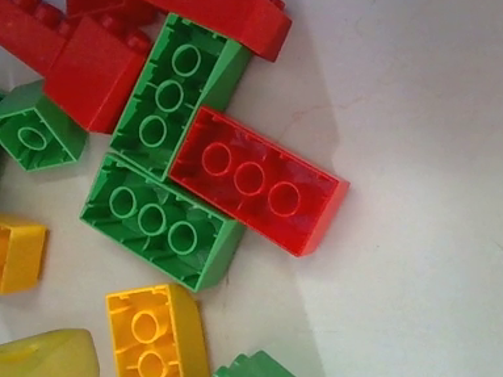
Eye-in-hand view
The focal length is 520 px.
Which of the green brick seen at (30, 126) or the red lego seen at (279, 195) would a right-to-left scan of the image pass over second?
=> the green brick
Suppose wrapping paper unrolled sideways across the frame reached the green brick seen at (30, 126) first and the red lego seen at (279, 195) second. Which edge, right or left, did it start at?
=> left
